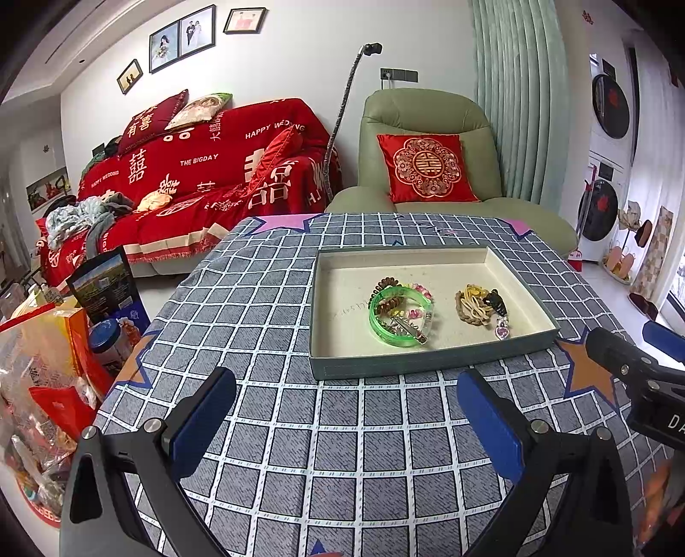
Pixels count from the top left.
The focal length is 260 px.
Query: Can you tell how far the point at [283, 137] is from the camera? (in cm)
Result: 100.3 cm.
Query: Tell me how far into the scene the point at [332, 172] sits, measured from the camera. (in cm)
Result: 142.2 cm.
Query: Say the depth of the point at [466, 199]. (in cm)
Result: 102.5 cm.
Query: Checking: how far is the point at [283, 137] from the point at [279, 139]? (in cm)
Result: 2.3 cm.
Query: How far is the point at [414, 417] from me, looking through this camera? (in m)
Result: 0.210 m.
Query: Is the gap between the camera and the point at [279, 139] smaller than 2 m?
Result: Yes.
